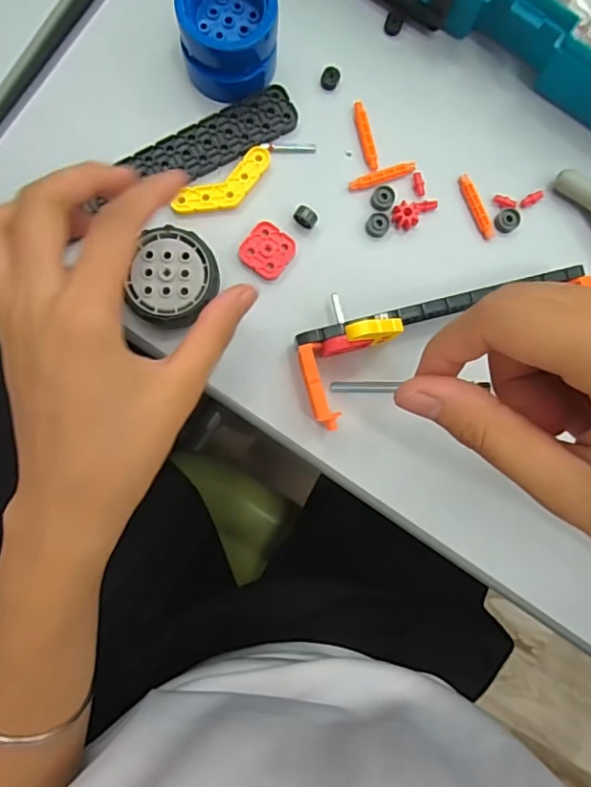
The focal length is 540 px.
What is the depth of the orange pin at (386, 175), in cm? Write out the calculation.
Edge pixels: (348, 187), (415, 166)
True size ≈ 3.8 cm
Size in pixels = √((415 - 348)² + (187 - 166)²) = 70 px
Distance from the camera = focal length · true size / size in pixels = 540 · 3.8 / 70 = 29.3 cm
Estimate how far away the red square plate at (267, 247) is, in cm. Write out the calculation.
Edge pixels: (284, 231), (252, 272)
True size ≈ 2.8 cm
Size in pixels = √((284 - 252)² + (272 - 231)²) = 52 px
Distance from the camera = focal length · true size / size in pixels = 540 · 2.8 / 52 = 29.1 cm
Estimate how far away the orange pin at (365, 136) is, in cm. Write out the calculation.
Edge pixels: (356, 102), (374, 171)
True size ≈ 3.9 cm
Size in pixels = √((374 - 356)² + (171 - 102)²) = 71 px
Distance from the camera = focal length · true size / size in pixels = 540 · 3.9 / 71 = 29.7 cm
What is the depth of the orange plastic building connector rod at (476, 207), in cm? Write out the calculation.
Edge pixels: (460, 175), (491, 239)
True size ≈ 3.9 cm
Size in pixels = √((491 - 460)² + (239 - 175)²) = 71 px
Distance from the camera = focal length · true size / size in pixels = 540 · 3.9 / 71 = 29.7 cm
